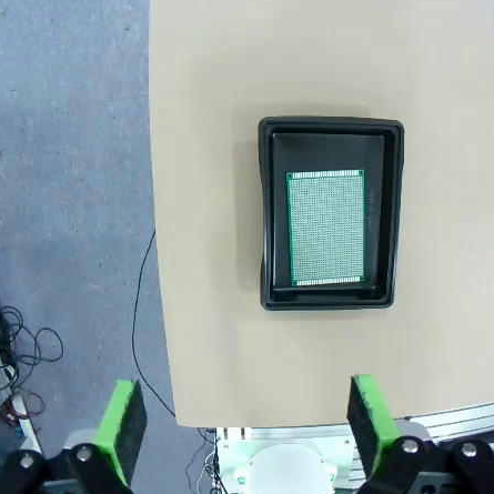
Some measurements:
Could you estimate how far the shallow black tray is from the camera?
38.1 centimetres

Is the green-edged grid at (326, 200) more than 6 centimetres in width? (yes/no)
yes

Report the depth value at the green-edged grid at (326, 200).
39.8 centimetres

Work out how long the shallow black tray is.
18.7 centimetres

